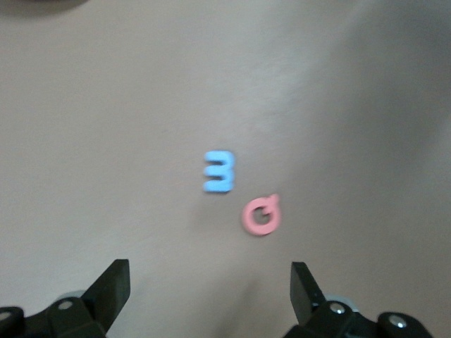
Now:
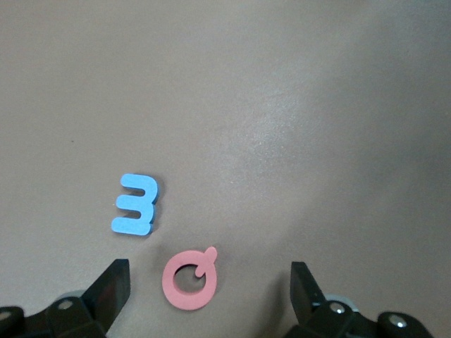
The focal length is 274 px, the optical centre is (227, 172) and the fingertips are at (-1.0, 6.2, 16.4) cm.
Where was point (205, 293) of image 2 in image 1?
[273, 223]
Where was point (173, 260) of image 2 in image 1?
[249, 204]
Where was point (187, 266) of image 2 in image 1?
[259, 208]
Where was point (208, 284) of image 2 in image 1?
[274, 217]
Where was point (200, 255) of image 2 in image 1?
[267, 200]
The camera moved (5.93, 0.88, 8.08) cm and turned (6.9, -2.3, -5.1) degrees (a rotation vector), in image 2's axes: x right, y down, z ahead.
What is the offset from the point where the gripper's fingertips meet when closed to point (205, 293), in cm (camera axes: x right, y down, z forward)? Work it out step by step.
In image 1: (273, 223)
Lens distortion: small
Corrected for the turn = (273, 223) rotated by (-6.9, 2.3, 5.1) degrees = (280, 263)
Disparity in x = 280 - 205 = 75 px
Pixels from centre = 280 - 227 = 53 px
Depth = (focal length · move right - pixels from centre · move ahead) / disparity = (274 · 5.93 - 53 · 8.08) / 75 = (1624.82 - 428.24) / 75 = 1196.58 / 75 = 16.0 cm
Right of the camera = (x - centre x) · depth / focal length = (205 - 227) · 16.0 / 274 = -1.3 cm
Down from the camera = (y - centre y) · depth / focal length = (293 - 172) · 16.0 / 274 = 7.1 cm
From the fingertips = (right, down, depth) - fingertips = (-1.3, 7.1, 16.0) - (-1.0, 6.2, 16.4) = (-0.3, 0.9, -0.4) cm
Would the fingertips close on that exact spot? yes
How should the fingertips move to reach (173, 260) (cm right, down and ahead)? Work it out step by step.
In image 1: (249, 204)
Lens distortion: small
Corrected for the turn = (249, 204) rotated by (-6.9, 2.3, 5.1) degrees = (256, 241)
Disparity in x = 256 - 173 = 83 px
Pixels from centre = 256 - 227 = 29 px
Depth = (focal length · move right - pixels from centre · move ahead) / disparity = (274 · 5.93 - 29 · 8.08) / 83 = (1624.82 - 234.32) / 83 = 1390.5 / 83 = 16.8 cm
Right of the camera = (x - centre x) · depth / focal length = (173 - 227) · 16.8 / 274 = -3.3 cm
Down from the camera = (y - centre y) · depth / focal length = (260 - 172) · 16.8 / 274 = 5.4 cm
From the fingertips = (right, down, depth) - fingertips = (-3.3, 5.4, 16.8) - (-1.0, 6.2, 16.4) = (-2.3, -0.8, 0.4) cm
Would the fingertips close on that exact spot? maybe
